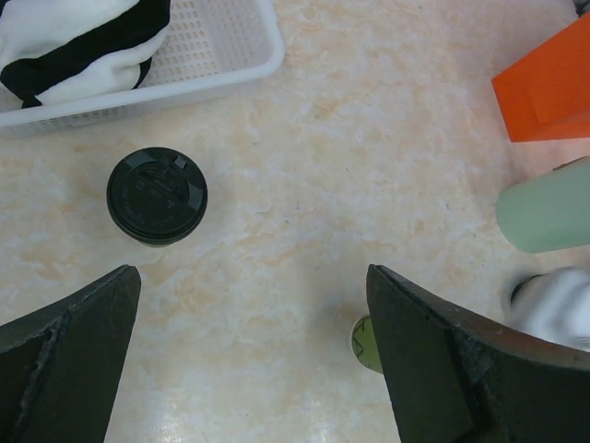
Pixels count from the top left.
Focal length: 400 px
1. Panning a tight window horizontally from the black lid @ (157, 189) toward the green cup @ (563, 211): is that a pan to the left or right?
right
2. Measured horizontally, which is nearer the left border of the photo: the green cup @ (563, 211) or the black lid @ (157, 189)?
the black lid
